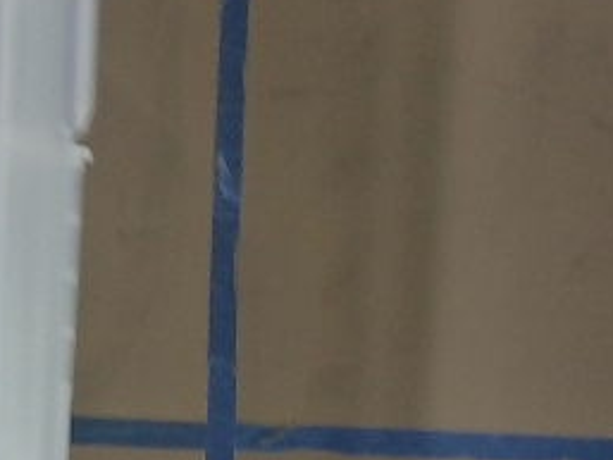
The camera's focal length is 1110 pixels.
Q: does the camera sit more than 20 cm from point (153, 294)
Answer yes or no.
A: Yes.
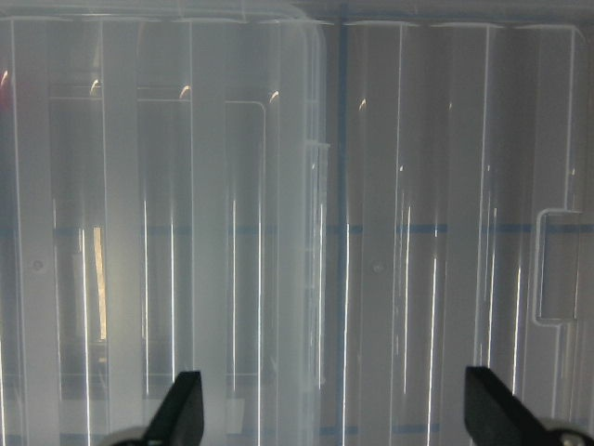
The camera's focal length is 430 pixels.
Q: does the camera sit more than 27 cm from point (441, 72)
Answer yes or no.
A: Yes.
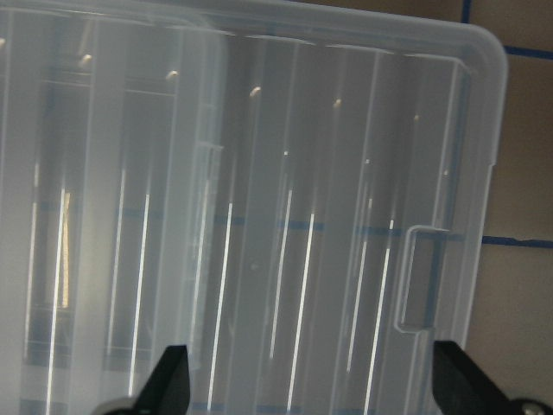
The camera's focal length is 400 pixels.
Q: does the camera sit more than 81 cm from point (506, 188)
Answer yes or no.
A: No.
